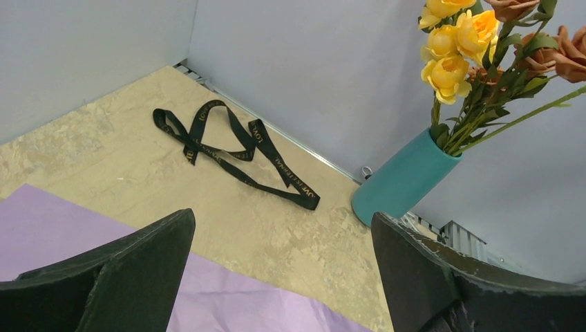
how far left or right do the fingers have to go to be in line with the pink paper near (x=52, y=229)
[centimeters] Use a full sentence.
The lateral offset of the pink paper near (x=52, y=229) from the gripper fingertips is 29.5 cm to the left.
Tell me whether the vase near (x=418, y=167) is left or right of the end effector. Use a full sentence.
From the hand's current position, the vase near (x=418, y=167) is to the right.
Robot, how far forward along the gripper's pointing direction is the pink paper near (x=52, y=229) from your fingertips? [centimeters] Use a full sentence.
Ignoring sideways offset, the pink paper near (x=52, y=229) is ahead of the fingertips along the tool axis by 10.5 cm.
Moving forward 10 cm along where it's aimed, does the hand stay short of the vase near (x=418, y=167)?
yes
